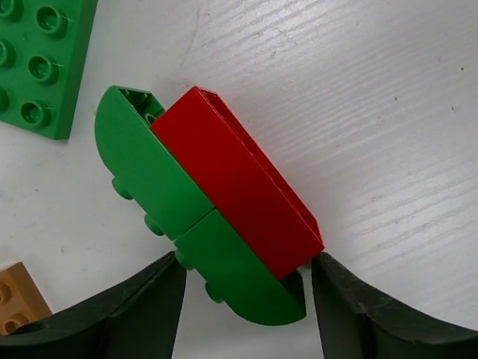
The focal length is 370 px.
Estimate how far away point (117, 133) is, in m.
0.11
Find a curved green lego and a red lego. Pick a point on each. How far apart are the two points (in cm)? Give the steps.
Curved green lego: at (149, 177), depth ≈ 11.4 cm
Red lego: at (199, 130), depth ≈ 11.0 cm
Difference in the image plane ≈ 2.1 cm
Depth difference = 11.4 − 11.0 = 0.4 cm
Straight-line distance = √(difference in the image plane² + depth difference²) = √(2.1² + 0.4²) = 2.1 cm
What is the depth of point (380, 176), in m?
0.14
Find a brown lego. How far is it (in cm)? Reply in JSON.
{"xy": [4, 301], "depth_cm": 15.2}
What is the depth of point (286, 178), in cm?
14.2
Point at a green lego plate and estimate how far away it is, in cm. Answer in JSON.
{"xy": [37, 35], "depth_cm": 12.6}
